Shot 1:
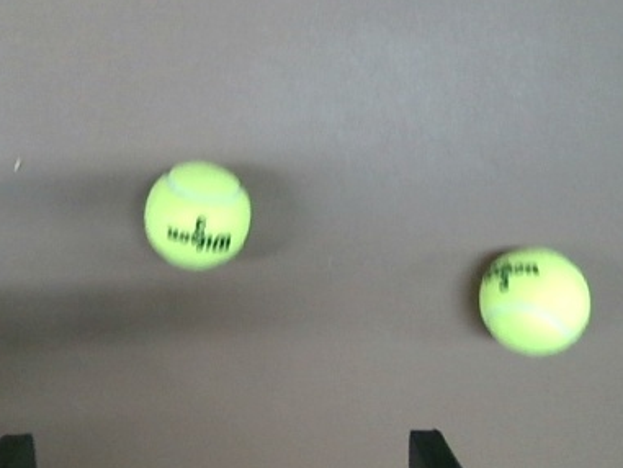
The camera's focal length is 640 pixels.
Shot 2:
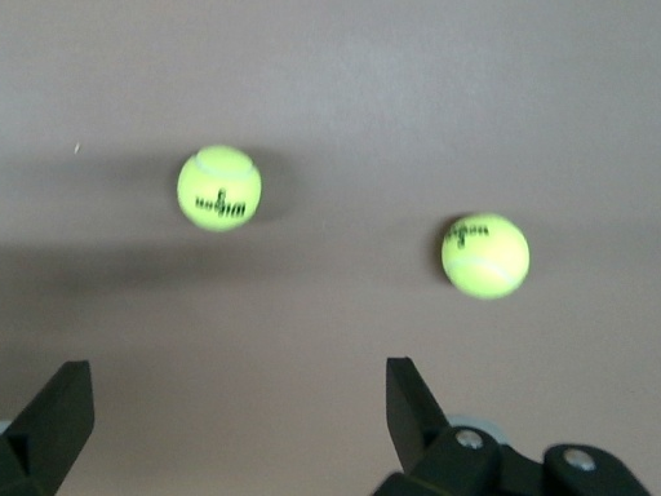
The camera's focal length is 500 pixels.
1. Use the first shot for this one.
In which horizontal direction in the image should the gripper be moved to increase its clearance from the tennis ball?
right
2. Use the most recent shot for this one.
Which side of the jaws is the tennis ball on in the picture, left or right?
left
